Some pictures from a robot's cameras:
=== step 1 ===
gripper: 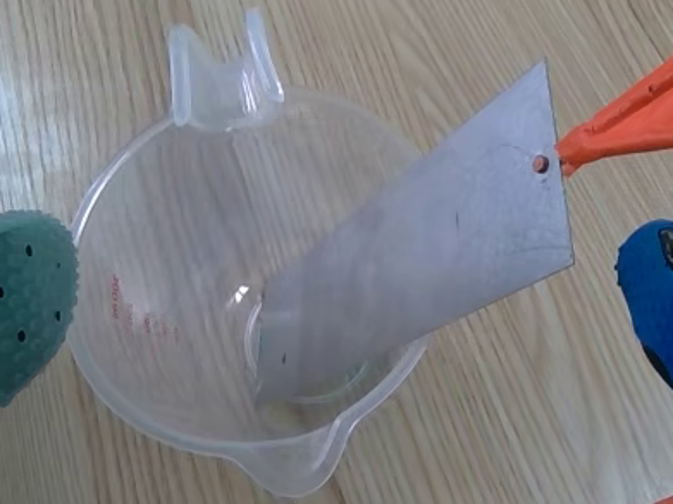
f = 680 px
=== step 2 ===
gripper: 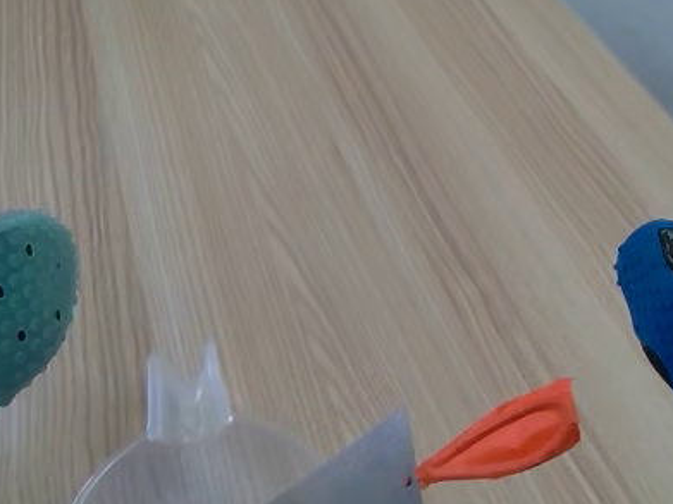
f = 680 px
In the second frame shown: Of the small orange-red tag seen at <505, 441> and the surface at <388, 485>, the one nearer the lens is the small orange-red tag seen at <505, 441>.
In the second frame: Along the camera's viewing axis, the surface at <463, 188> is 17 inches out.
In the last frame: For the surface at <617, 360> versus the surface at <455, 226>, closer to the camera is the surface at <617, 360>.
